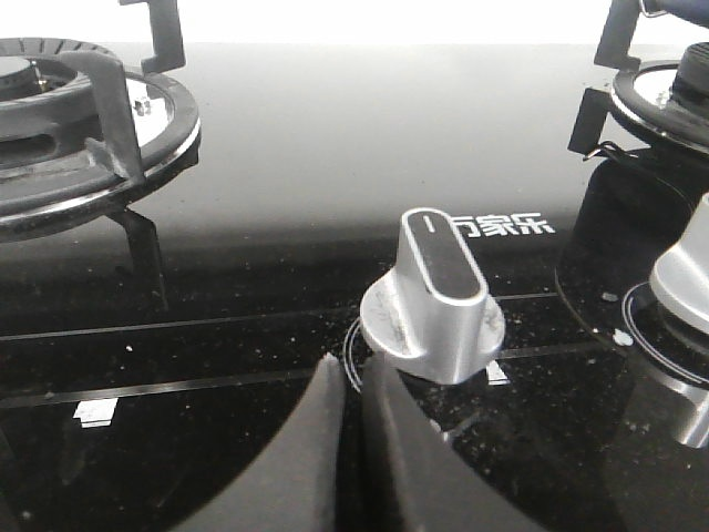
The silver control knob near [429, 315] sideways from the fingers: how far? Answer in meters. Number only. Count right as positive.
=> +0.019
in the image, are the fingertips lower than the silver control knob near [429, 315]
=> yes
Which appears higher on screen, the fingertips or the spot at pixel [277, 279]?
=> the spot at pixel [277, 279]
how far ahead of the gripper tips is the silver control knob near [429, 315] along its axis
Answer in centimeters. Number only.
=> 2.5
